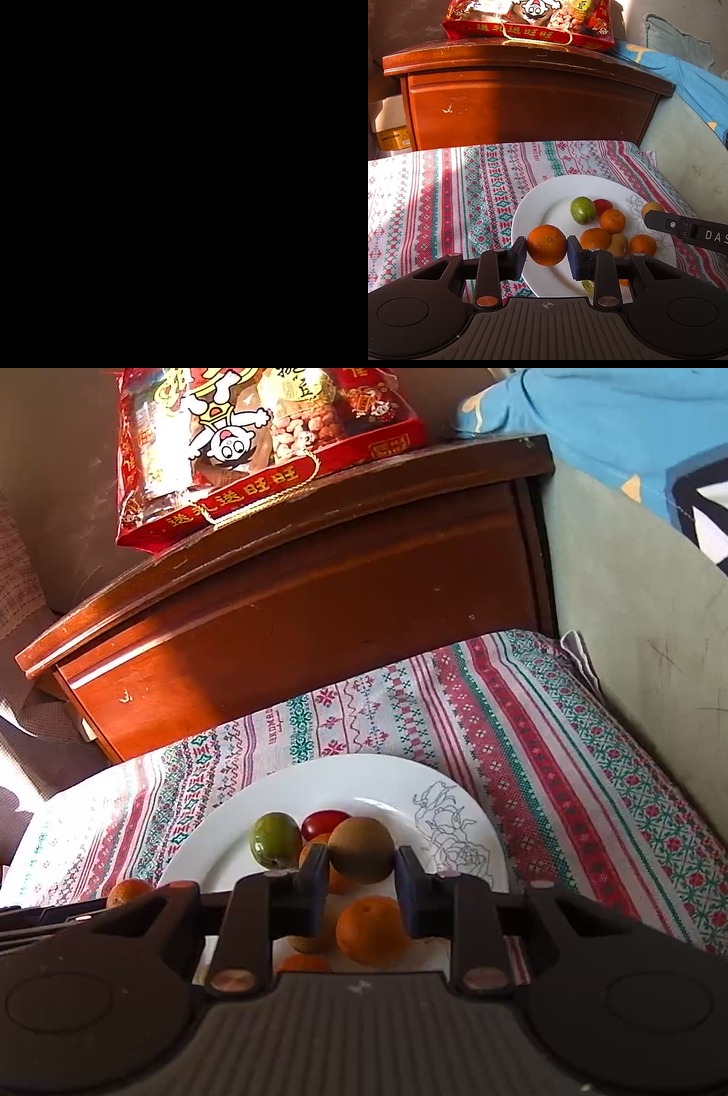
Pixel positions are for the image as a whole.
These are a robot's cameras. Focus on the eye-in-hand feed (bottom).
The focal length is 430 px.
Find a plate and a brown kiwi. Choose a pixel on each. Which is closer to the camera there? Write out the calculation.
Plate: pixel (343, 782), depth ≈ 26.5 cm
Brown kiwi: pixel (362, 847), depth ≈ 13.4 cm
Compare the depths: 13.4 < 26.5
Answer: brown kiwi
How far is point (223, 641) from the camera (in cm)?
33.0
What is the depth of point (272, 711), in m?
0.352
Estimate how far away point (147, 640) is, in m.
0.325
